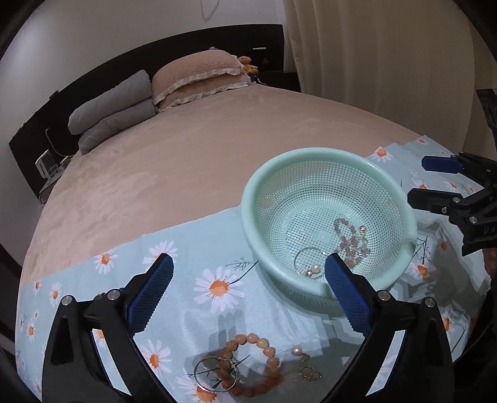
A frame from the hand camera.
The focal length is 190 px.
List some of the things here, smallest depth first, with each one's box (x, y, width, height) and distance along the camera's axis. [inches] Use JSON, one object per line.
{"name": "mint green plastic basket", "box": [241, 148, 176, 151], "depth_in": 11.5}
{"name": "bed", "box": [21, 85, 397, 202], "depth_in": 17.8}
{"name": "pink pillow", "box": [152, 50, 91, 54], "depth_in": 40.0}
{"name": "pink pillow", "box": [158, 73, 92, 38], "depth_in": 43.7}
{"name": "plush toy", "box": [237, 56, 21, 18], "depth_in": 54.6}

